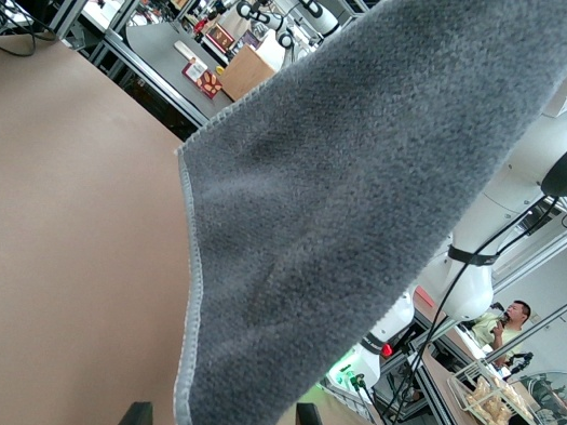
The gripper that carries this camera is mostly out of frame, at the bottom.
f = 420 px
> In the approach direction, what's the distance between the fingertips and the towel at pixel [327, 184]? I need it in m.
0.011 m
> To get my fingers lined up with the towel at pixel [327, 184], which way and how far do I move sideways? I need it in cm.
4.1 cm right
